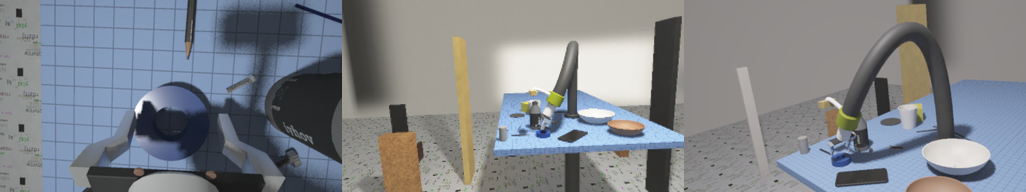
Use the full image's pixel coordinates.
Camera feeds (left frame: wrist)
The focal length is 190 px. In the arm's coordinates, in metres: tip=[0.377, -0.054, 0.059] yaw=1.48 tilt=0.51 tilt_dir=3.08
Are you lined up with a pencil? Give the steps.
Pencil: at (190, 25)
Spot straight below the gripper: (177, 110)
Error right in the picture ≈ 0.008 m
Error up in the picture ≈ 0.079 m
Picture right, in the arm's axes = (cos(yaw), sin(yaw)) = (cos(1.48), sin(1.48)) = (0.091, 0.996)
Picture up, in the arm's axes = (-sin(yaw), cos(yaw)) = (-0.996, 0.091)
Move = error right × picture right + error up × picture up = 0.008 × (0.091, 0.996) + 0.079 × (-0.996, 0.091) = (-0.078, 0.015) m
Goal = tip + move = (0.377, -0.054) + (-0.078, 0.015) = (0.299, -0.039) m
Distance to move = √((-0.078)² + 0.015²) = 0.079 m
Lined up (within 0.02 m)? 0.079 ≥ 0.02, so no
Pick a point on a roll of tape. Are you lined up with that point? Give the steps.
Roll of tape: at (165, 142)
Spot straight below the gripper: (177, 110)
Error right in the picture ≈ -0.011 m
Error up in the picture ≈ -0.026 m
Picture right, in the arm's axes = (cos(yaw), sin(yaw)) = (cos(1.48), sin(1.48)) = (0.091, 0.996)
Picture up, in the arm's axes = (-sin(yaw), cos(yaw)) = (-0.996, 0.091)
Move = error right × picture right + error up × picture up = -0.011 × (0.091, 0.996) + (-0.026) × (-0.996, 0.091) = (0.025, -0.013) m
Goal = tip + move = (0.377, -0.054) + (0.025, -0.013) = (0.402, -0.067) m
Distance to move = √(0.025² + (-0.013)²) = 0.028 m
Lined up (within 0.02 m)? 0.028 ≥ 0.02, so no
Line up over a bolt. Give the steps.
Bolt: at (241, 83)
Spot straight below the gripper: (177, 110)
Error right in the picture ≈ 0.058 m
Error up in the picture ≈ 0.027 m
Picture right, in the arm's axes = (cos(yaw), sin(yaw)) = (cos(1.48), sin(1.48)) = (0.091, 0.996)
Picture up, in the arm's axes = (-sin(yaw), cos(yaw)) = (-0.996, 0.091)
Move = error right × picture right + error up × picture up = 0.058 × (0.091, 0.996) + 0.027 × (-0.996, 0.091) = (-0.022, 0.060) m
Goal = tip + move = (0.377, -0.054) + (-0.022, 0.060) = (0.355, 0.006) m
Distance to move = √((-0.022)² + 0.060²) = 0.064 m
Lined up before the move (within 0.02 m)? 0.064 ≥ 0.02, so no
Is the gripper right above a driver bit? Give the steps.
Driver bit: at (318, 13)
Spot straight below the gripper: (177, 110)
Error right in the picture ≈ 0.122 m
Error up in the picture ≈ 0.092 m
Picture right, in the arm's axes = (cos(yaw), sin(yaw)) = (cos(1.48), sin(1.48)) = (0.091, 0.996)
Picture up, in the arm's axes = (-sin(yaw), cos(yaw)) = (-0.996, 0.091)
Move = error right × picture right + error up × picture up = 0.122 × (0.091, 0.996) + 0.092 × (-0.996, 0.091) = (-0.081, 0.130) m
Goal = tip + move = (0.377, -0.054) + (-0.081, 0.130) = (0.296, 0.076) m
Distance to move = √((-0.081)² + 0.130²) = 0.153 m
Lined up (within 0.02 m)? 0.153 ≥ 0.02, so no
